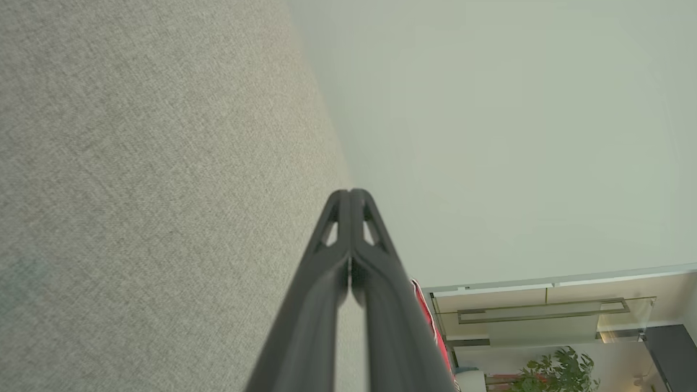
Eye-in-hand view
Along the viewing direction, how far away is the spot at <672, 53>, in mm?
570
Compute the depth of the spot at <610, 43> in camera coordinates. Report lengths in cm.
58.0
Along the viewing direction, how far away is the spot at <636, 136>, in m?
0.668
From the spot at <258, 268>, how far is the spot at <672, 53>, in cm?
75.5
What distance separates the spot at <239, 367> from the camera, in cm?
20.2
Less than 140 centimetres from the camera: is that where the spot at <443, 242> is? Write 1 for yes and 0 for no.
1
